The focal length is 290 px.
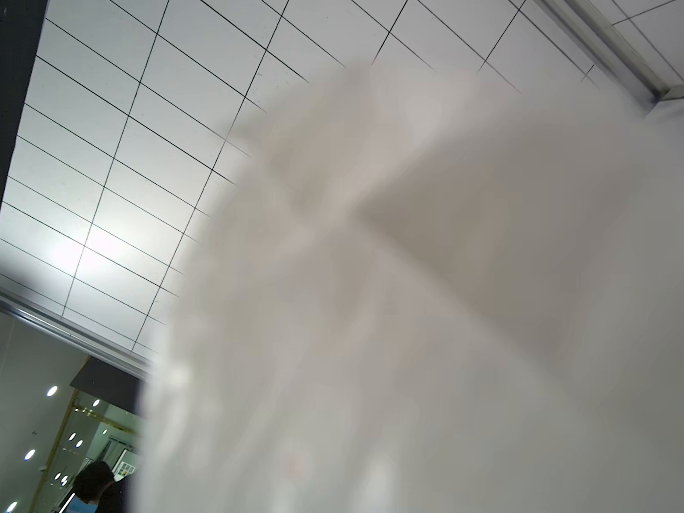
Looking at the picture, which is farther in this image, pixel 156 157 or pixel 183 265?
pixel 183 265

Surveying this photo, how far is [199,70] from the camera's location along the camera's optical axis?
48.2 cm

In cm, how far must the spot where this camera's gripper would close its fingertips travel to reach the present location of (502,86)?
60.6

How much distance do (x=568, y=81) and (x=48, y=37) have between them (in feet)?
2.90

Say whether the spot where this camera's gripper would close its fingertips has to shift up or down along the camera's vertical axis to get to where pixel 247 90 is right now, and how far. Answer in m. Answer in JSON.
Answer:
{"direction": "up", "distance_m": 0.322}

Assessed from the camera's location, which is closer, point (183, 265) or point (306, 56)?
point (306, 56)

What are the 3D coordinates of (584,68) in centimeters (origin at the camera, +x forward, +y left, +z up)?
(50.9, -41.7, 30.2)

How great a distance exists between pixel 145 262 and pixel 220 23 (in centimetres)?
45.2

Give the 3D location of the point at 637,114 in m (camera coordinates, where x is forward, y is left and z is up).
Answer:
(0.526, -0.521, 0.235)

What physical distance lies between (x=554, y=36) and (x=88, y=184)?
2.880 ft

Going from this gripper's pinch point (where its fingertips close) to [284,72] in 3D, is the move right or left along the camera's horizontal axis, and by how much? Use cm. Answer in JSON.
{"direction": "left", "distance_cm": 9.8}

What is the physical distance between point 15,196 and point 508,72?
0.96 meters

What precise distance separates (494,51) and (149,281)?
0.79 m

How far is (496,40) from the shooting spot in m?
0.49

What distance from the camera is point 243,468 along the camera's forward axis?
0.433 feet

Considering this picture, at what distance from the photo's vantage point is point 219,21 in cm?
45.9

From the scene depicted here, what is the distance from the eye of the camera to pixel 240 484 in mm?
129

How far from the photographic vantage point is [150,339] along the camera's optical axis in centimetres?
67.0

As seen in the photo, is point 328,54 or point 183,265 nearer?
point 328,54

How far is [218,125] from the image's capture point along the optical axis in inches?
20.17

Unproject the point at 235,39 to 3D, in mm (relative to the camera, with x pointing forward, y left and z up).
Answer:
(469, 178, 336)

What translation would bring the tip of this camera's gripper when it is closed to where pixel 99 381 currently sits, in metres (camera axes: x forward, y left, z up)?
(0.609, 0.614, -0.244)

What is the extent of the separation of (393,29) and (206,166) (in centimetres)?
39.9

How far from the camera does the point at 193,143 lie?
1.714 feet

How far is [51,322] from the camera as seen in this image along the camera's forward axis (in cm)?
63.6
